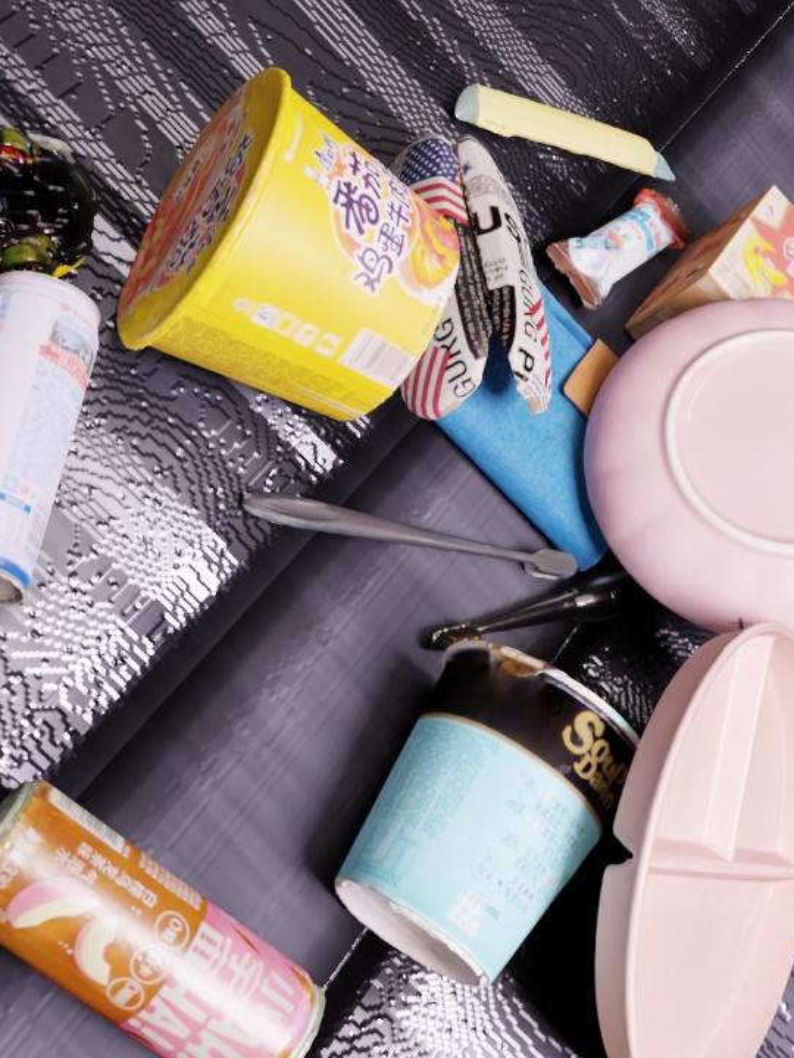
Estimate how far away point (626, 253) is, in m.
0.778
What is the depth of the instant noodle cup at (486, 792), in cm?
59.1
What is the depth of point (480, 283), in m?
0.647
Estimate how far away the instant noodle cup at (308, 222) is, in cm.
61.7
